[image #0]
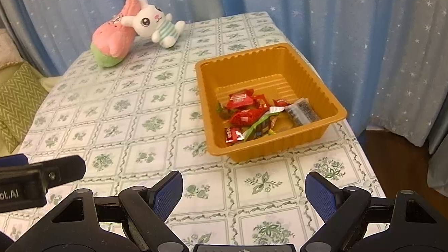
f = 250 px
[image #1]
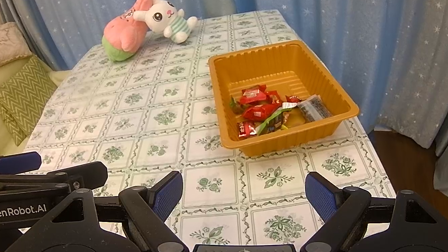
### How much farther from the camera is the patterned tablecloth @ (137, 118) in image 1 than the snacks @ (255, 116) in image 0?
8.3 centimetres

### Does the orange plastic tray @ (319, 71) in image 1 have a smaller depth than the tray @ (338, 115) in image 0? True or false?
false

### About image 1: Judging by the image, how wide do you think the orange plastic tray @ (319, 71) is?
21.8 centimetres

